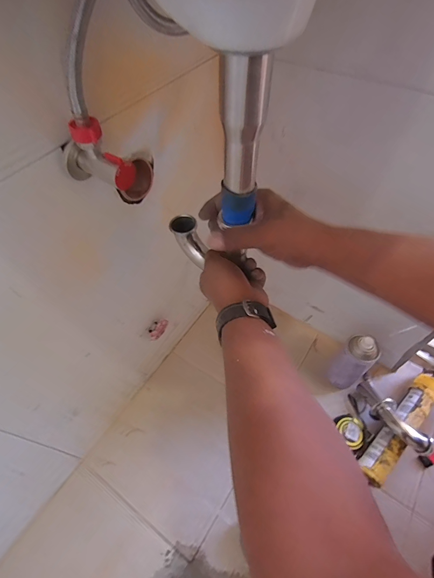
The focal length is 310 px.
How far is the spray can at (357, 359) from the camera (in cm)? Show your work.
Endpoints: (372, 337), (333, 387)
Physical size ≈ 13.4 cm
Size in the image = √((372 - 333)² + (387 - 337)²) = 63 px
Depth = focal length × physical size / size in the image = 310 × 13.4 / 63 = 65.9 cm
